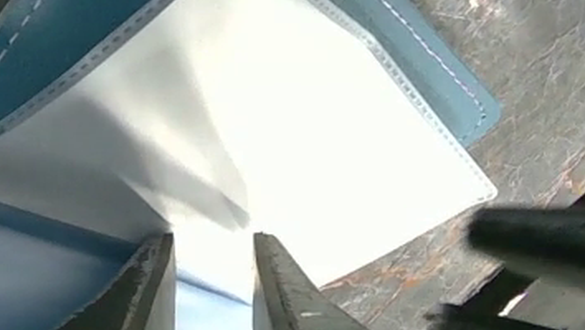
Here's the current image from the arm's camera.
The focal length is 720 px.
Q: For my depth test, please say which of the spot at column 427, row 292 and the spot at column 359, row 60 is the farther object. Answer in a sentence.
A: The spot at column 427, row 292 lies farther out.
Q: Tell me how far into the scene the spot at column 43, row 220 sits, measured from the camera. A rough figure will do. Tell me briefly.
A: 12cm.
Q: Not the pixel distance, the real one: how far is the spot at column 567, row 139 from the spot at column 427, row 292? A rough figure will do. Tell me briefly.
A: roughly 7cm
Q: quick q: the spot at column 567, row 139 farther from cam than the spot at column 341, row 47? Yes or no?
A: Yes
